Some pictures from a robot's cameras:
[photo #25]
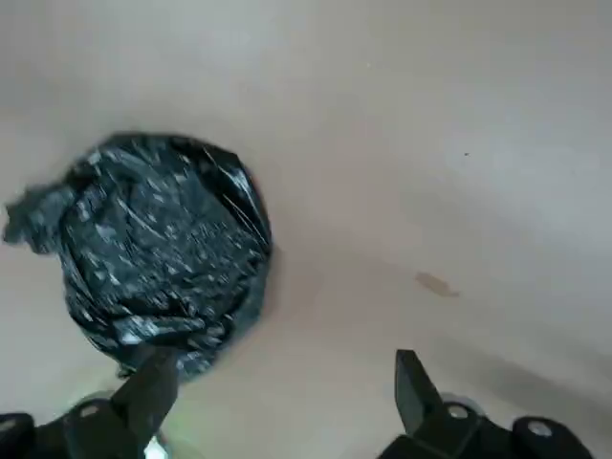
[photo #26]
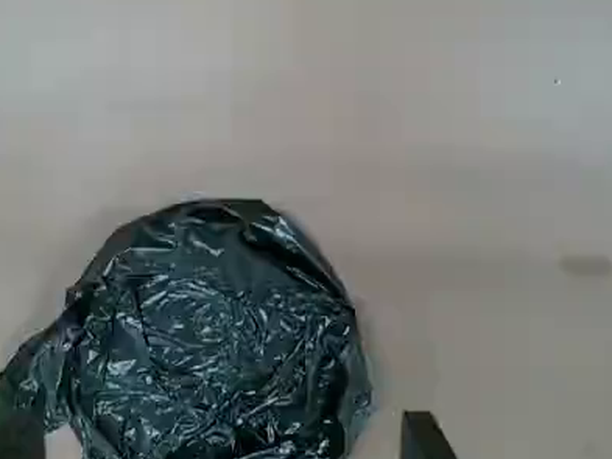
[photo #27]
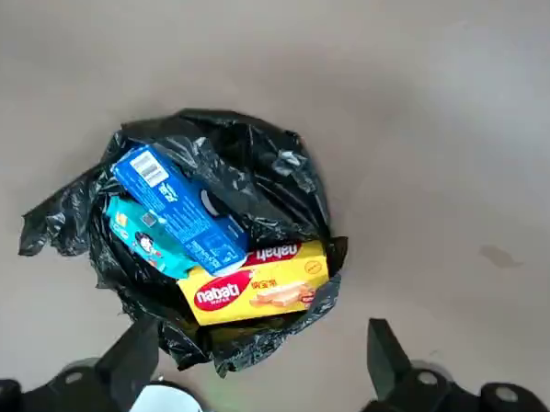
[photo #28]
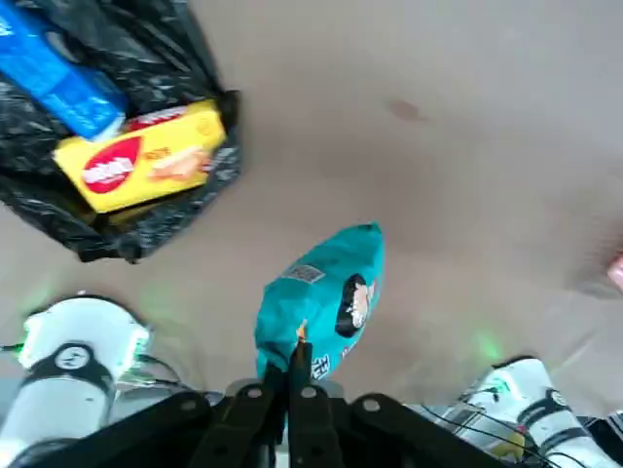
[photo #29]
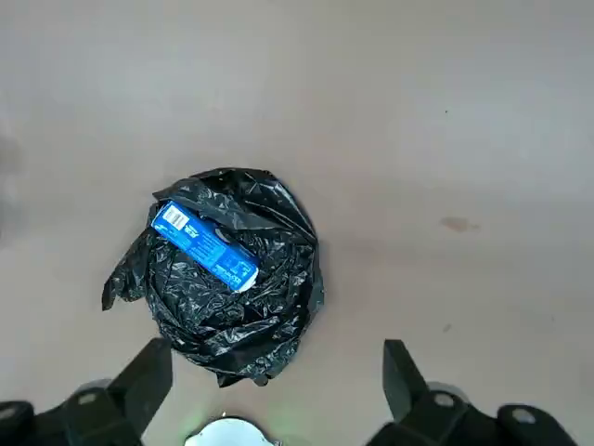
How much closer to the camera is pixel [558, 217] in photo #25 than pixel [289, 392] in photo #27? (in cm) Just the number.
14.0
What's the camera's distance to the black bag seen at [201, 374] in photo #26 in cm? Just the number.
63.6
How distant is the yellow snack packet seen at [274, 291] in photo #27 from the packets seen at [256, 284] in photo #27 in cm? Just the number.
2.7
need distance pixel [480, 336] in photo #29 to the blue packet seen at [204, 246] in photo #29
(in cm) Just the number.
54.2
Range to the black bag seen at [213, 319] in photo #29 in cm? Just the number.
66.0
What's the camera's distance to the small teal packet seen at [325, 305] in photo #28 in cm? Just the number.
16.1
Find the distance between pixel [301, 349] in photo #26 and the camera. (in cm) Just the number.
63.0
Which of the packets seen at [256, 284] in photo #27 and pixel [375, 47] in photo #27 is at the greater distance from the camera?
packets seen at [256, 284] in photo #27
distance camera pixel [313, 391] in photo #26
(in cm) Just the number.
63.5
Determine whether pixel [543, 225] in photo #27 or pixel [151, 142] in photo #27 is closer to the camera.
pixel [151, 142] in photo #27
